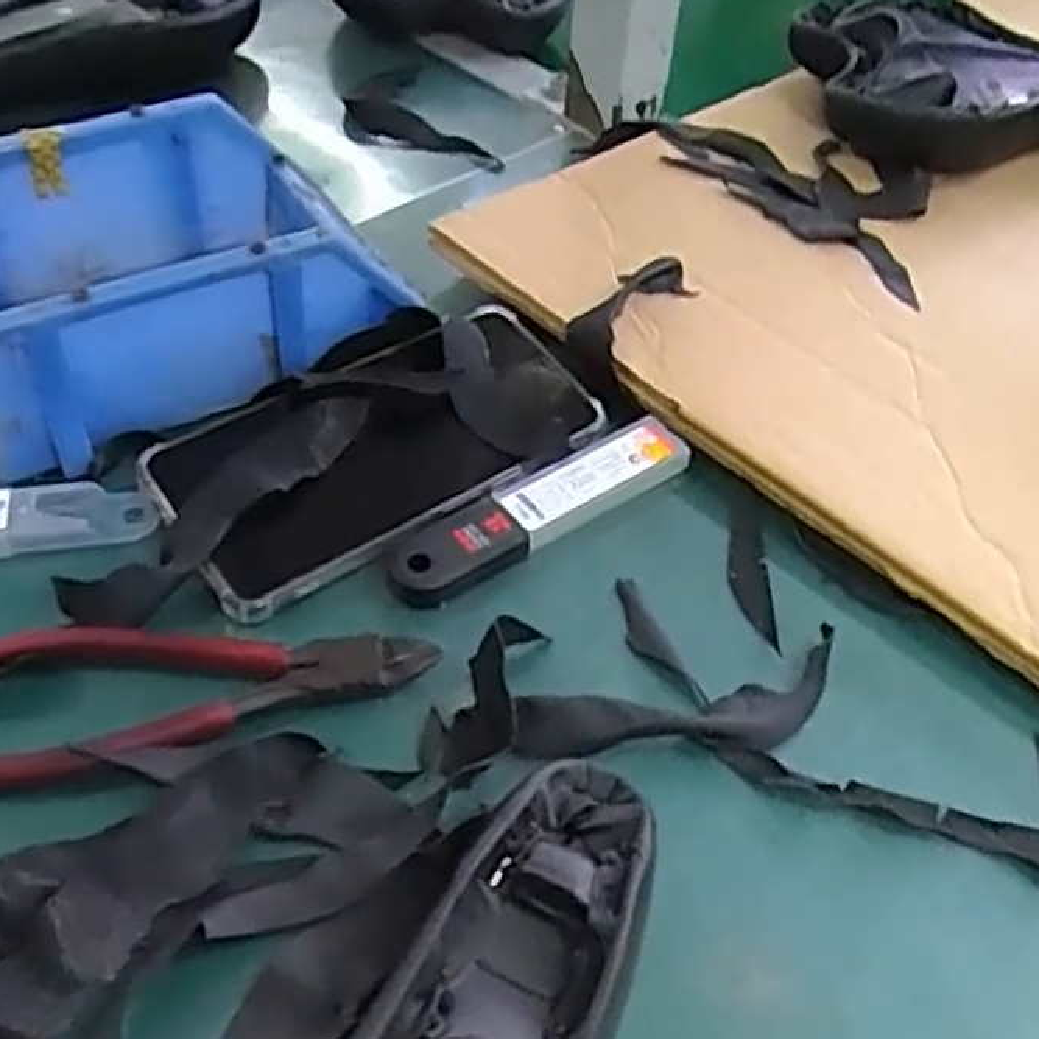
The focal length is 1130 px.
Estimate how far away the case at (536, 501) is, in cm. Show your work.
Edges: (391, 589), (678, 436)
Actual size ≈ 12.1 cm
Apparent size = √((678 − 391)² + (589 − 436)²) = 325 px
Depth = focal length × actual size ÷ apparent size = 1130 × 12.1 ÷ 325 = 42.1 cm
